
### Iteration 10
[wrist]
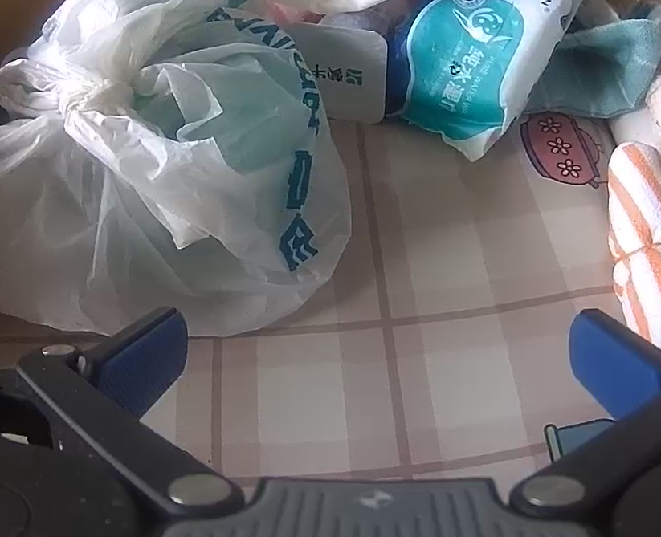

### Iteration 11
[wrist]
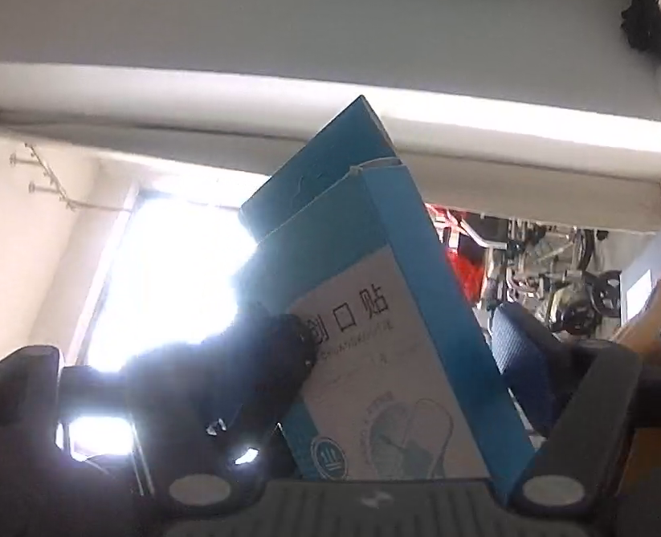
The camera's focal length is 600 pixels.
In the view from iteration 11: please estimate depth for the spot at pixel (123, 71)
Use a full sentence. Relative to the camera, the spot at pixel (123, 71) sits at a depth of 2073 mm.
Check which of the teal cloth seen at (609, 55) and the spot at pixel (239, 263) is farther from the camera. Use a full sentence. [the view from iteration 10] Comparing the teal cloth seen at (609, 55) with the spot at pixel (239, 263), the object at greater depth is the teal cloth seen at (609, 55).
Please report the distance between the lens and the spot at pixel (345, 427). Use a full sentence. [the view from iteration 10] Along the camera's viewing axis, the spot at pixel (345, 427) is 262 mm out.
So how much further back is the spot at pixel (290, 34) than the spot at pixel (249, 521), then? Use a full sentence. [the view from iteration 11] The camera's distance to the spot at pixel (290, 34) is greater than its distance to the spot at pixel (249, 521) by 1971 mm.
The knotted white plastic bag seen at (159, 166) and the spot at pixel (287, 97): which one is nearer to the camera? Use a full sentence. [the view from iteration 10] Comparing the knotted white plastic bag seen at (159, 166) with the spot at pixel (287, 97), the nearer to the camera is the knotted white plastic bag seen at (159, 166).
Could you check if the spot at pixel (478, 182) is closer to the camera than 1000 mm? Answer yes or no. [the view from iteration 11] no
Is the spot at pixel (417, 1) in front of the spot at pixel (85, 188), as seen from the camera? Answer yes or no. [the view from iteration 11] yes
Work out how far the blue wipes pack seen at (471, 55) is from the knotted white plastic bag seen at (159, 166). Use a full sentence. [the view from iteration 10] From the blue wipes pack seen at (471, 55) to the knotted white plastic bag seen at (159, 166) it is 200 mm.
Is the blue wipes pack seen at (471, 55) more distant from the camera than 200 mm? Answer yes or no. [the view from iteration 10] yes
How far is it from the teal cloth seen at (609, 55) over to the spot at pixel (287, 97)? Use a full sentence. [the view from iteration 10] The teal cloth seen at (609, 55) and the spot at pixel (287, 97) are 220 mm apart.
